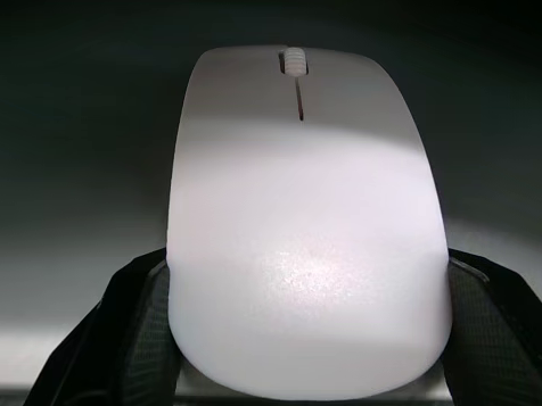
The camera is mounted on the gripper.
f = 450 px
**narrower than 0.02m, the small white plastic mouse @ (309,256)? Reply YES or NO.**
NO

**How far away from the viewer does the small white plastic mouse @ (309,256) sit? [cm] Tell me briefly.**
The small white plastic mouse @ (309,256) lies at roughly 8.1cm from the camera.

